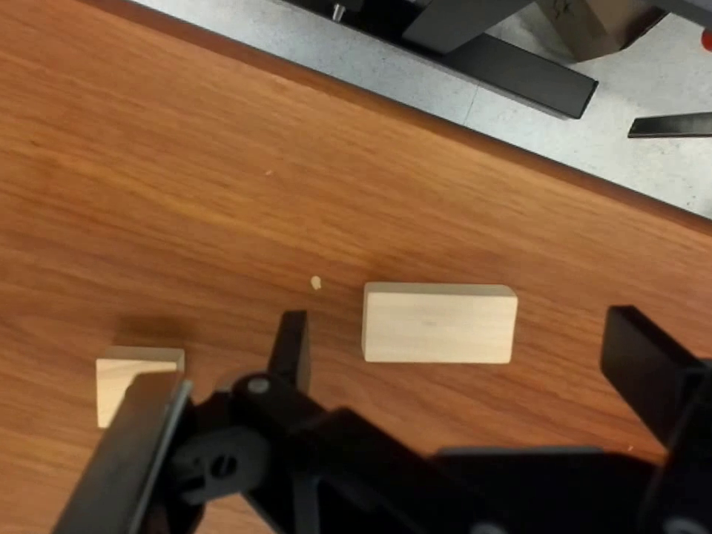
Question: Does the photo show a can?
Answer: No.

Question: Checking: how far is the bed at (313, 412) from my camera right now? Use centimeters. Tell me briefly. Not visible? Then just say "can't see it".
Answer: can't see it

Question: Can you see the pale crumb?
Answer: Yes.

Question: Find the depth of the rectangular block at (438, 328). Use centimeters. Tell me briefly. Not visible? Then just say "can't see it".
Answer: The rectangular block at (438, 328) appears at a camera distance of 20.0 cm.

